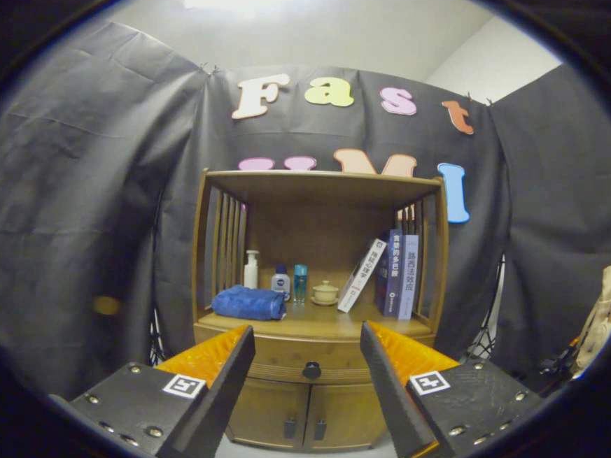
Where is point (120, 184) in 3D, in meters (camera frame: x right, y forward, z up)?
(-0.615, 0.562, 0.177)

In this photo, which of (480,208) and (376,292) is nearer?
(376,292)

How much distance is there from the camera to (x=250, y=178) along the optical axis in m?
0.515

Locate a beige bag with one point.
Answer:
(609, 307)

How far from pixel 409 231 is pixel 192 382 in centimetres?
67.0

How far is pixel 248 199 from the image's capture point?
751mm

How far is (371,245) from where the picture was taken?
63.5 centimetres

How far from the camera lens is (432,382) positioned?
2.26 inches

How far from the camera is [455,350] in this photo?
0.877 meters

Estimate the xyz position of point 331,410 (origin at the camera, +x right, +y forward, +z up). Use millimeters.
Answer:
(59, 373, -491)

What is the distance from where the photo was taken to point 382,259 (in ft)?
2.131

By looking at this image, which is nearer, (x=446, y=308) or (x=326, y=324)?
(x=326, y=324)

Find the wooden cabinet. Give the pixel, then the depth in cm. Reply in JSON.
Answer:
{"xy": [315, 307], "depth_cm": 65.9}

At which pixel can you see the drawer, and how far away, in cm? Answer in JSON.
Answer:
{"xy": [311, 359], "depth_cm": 41.0}

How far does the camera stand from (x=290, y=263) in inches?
31.73

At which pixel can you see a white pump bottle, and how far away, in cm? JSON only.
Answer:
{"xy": [251, 269], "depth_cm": 72.1}

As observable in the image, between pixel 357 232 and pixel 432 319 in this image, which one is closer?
pixel 432 319

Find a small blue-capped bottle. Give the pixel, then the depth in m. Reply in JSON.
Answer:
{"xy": [281, 280], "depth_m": 0.728}

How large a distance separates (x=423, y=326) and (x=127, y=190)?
1003 millimetres

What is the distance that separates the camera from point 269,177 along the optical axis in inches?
19.69

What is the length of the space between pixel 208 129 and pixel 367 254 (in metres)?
0.882

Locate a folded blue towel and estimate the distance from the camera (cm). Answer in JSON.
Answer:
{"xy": [248, 303], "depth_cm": 51.0}

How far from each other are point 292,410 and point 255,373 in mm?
157
